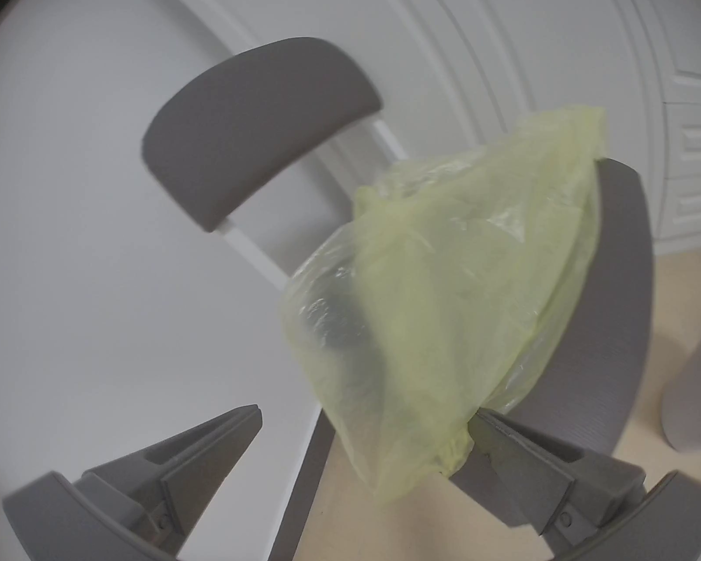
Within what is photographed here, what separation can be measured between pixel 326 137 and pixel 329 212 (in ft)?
1.60

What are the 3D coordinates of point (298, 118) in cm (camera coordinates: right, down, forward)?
(-8.1, -24.6, 30.1)

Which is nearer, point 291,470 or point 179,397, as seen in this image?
point 179,397

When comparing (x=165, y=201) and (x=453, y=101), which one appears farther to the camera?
(x=165, y=201)

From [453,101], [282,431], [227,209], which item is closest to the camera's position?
[227,209]

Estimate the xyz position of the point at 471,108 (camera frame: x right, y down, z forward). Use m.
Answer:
(0.222, -0.333, 0.339)

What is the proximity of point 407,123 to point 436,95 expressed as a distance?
3.19 inches

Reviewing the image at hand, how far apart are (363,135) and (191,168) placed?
0.33m

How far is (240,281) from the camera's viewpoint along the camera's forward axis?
0.55 m

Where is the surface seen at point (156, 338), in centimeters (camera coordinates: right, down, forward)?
(-40.9, 11.2, 38.1)

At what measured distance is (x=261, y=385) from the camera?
526 mm

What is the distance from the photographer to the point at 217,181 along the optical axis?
0.867 feet

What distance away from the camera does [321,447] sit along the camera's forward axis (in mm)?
577

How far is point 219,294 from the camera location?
0.50 meters

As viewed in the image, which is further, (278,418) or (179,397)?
(278,418)

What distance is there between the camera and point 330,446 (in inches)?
23.69

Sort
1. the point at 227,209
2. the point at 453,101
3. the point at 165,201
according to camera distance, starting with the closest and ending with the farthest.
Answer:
1. the point at 227,209
2. the point at 453,101
3. the point at 165,201

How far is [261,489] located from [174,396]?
321 mm

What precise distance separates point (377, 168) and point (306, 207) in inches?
12.94

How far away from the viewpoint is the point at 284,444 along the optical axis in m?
0.51

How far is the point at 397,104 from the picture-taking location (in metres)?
0.38

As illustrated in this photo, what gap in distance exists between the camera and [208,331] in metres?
0.47

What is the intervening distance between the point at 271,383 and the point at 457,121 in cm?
73.8
